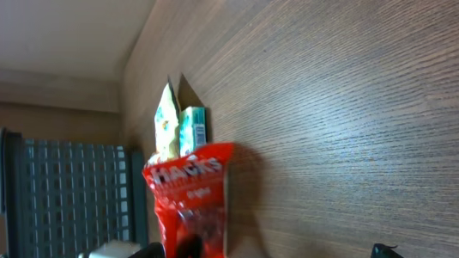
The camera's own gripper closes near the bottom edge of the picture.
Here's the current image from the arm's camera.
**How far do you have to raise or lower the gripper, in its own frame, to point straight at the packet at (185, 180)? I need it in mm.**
For the arm to point straight at the packet at (185, 180), its up/down shift in the gripper's frame is 92 millimeters down.

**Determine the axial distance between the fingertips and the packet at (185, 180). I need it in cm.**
About 21.3 centimeters along the axis.

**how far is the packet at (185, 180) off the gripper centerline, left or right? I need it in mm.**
97 millimeters to the left to line up with the packet at (185, 180).

